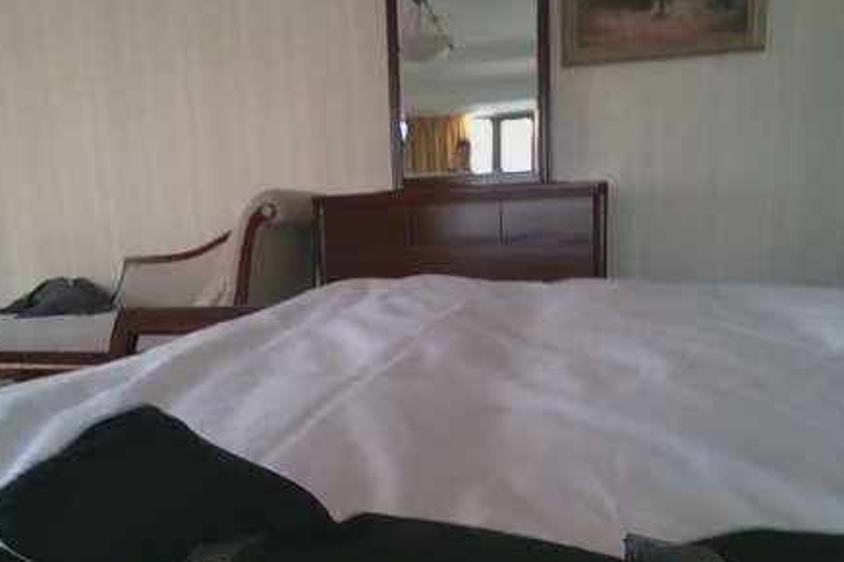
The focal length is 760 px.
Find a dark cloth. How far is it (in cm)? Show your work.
Position in the image: (60, 296)
Edge pixels: (15, 299), (108, 294)
Size in pixels = sqrt((108 - 15)^2 + (299 - 294)^2) = 93 px
Physical size: about 43.5 cm
Distance = focal length * physical size / size in pixels = 760 * 43.5 / 93 = 355.5 cm
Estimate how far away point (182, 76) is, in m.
3.616
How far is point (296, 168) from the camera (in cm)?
357.6
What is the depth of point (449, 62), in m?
3.286
